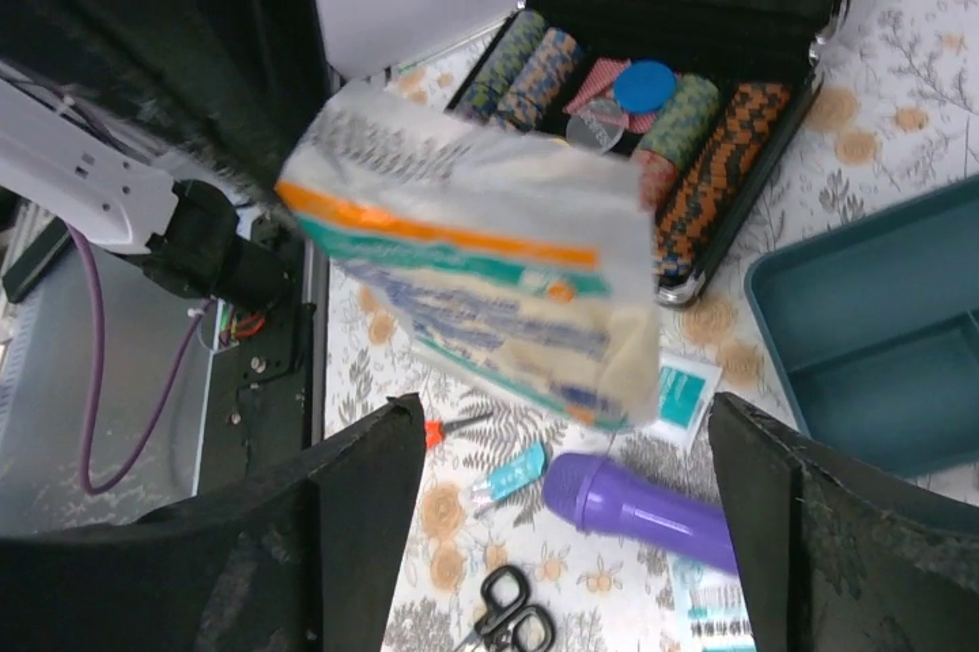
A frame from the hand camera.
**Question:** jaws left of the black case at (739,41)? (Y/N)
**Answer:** Y

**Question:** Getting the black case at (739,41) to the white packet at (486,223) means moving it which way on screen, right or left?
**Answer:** left

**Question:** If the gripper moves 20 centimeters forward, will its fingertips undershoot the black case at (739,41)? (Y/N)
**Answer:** Y

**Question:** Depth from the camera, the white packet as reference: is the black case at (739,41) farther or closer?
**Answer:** farther

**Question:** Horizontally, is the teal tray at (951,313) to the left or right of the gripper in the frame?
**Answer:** right

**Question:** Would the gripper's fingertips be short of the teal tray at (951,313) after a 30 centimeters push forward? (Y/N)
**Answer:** N

